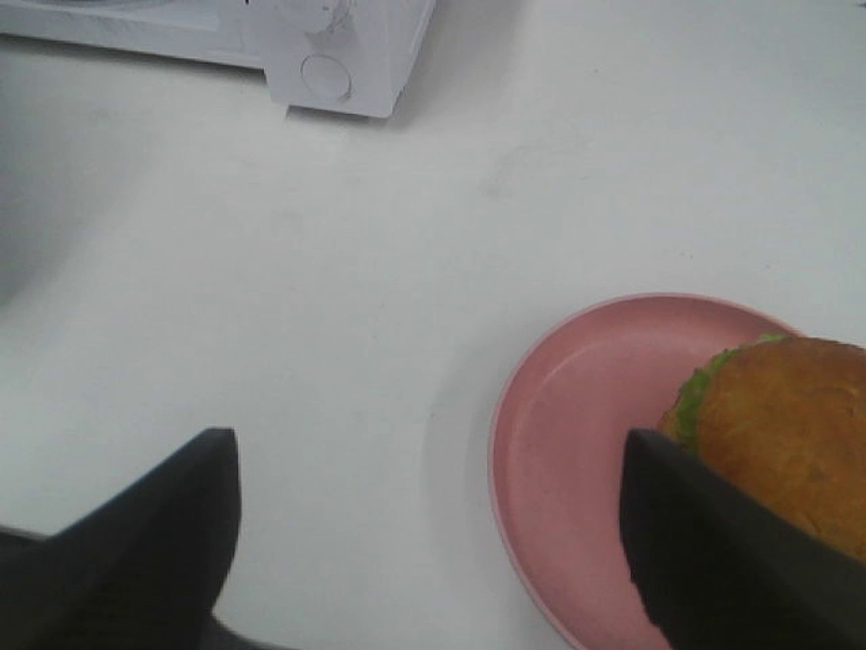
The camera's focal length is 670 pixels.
Q: You're trying to reach the burger @ <792, 421>. Move left or right? Answer in JSON.
A: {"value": "right"}
Q: Determine whether the pink plate @ <575, 448> is positioned to the right of the gripper in the frame. Answer in JSON.
A: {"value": true}
Q: How far to go forward till I'm level with the burger @ <792, 421>? Measure in cm. Answer in JSON.
A: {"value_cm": 13.1}
Q: By how much should the gripper move forward to bring its tips level with the pink plate @ <575, 448>? Measure in cm. Answer in JSON.
A: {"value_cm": 19.7}
